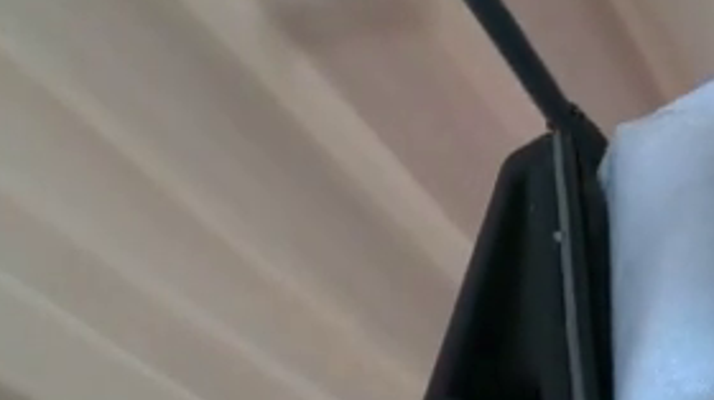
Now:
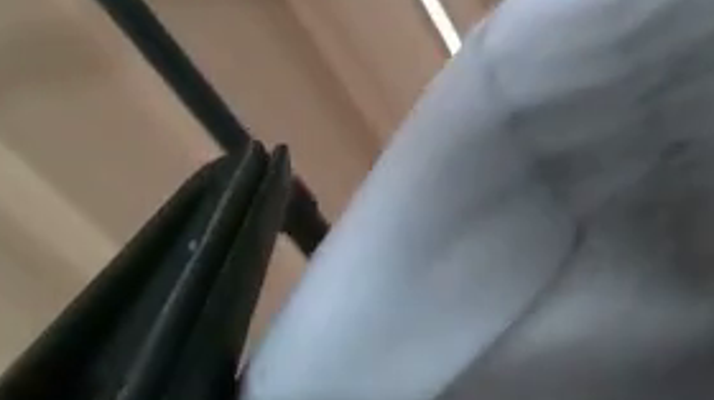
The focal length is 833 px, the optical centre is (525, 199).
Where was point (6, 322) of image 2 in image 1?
[322, 246]
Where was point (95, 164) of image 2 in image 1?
[404, 108]
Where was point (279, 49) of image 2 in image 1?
[575, 2]
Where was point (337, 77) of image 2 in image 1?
[629, 30]
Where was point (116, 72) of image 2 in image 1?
[427, 24]
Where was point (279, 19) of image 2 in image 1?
out of view
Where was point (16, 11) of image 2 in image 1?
out of view
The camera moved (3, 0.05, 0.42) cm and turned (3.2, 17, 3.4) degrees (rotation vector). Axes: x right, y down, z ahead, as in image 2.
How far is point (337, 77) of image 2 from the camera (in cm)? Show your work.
Match in image 1: (629, 30)
Lens distortion: small
Corrected for the turn = (629, 30) rotated by (-3.2, -17, -3.4) degrees = (371, 79)
Shift in x = 371 - 337 = 34 px
Pixels from centre = 371 - 525 = -154 px
Depth = (focal length · move right - pixels from centre · move ahead) / shift = (833 · 3 - (-154) · 0.42) / 34 = (2499 - (-64.68)) / 34 = 2563.68 / 34 = 75.4 cm
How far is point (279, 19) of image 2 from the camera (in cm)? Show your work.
Match in image 1: out of view, so can't triangulate
Depth ≈ 69.6 cm
